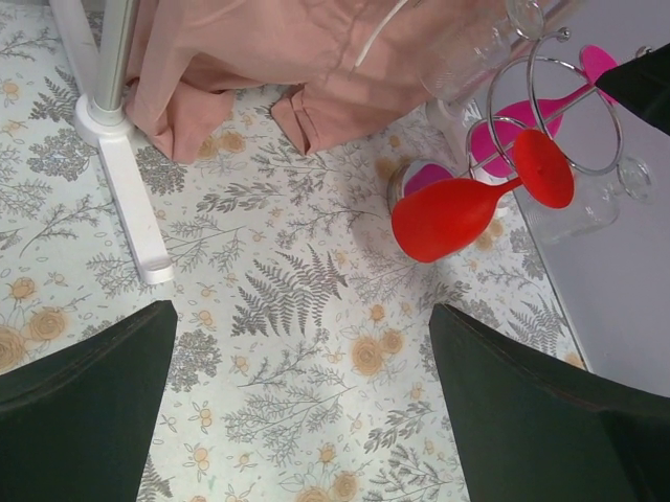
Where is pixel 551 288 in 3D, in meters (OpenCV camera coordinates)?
(0.342, 0.059, 0.731)

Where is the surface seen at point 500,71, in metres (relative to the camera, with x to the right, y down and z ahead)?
(0.171, -0.186, 0.475)

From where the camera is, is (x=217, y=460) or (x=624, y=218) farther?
(x=624, y=218)

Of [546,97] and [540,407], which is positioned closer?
[540,407]

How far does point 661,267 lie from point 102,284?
742 millimetres

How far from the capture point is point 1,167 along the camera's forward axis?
1.336ft

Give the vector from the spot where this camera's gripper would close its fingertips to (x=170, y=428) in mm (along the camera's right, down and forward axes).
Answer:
(-143, 144, 257)

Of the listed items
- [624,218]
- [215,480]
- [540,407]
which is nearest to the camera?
[540,407]

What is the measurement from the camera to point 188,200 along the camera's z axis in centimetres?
48.6

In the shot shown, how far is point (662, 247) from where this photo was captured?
66.9 centimetres

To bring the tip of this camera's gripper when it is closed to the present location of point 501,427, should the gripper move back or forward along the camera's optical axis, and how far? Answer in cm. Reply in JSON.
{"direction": "back", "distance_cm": 5.0}

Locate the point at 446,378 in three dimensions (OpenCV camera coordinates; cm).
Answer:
(3.3, 3.8, 13.7)

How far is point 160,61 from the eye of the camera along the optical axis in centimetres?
34.8

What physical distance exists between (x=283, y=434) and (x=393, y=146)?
421 millimetres

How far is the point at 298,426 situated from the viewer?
0.464 meters

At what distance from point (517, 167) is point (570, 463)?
340 millimetres

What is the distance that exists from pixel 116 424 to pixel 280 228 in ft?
1.421

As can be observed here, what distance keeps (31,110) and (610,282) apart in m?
0.826

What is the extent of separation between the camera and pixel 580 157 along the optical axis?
743 millimetres

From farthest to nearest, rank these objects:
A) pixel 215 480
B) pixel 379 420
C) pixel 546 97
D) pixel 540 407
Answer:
pixel 546 97 → pixel 379 420 → pixel 215 480 → pixel 540 407

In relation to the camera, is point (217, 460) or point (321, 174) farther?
point (321, 174)

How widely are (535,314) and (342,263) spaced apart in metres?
0.333

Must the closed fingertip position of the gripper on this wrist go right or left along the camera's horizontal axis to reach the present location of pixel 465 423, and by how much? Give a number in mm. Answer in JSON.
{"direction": "right", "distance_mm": 45}

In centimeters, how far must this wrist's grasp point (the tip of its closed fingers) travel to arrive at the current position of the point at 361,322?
40.0

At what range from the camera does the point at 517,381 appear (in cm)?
9.1

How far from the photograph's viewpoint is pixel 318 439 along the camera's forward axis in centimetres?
47.0

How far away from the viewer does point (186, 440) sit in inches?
16.11
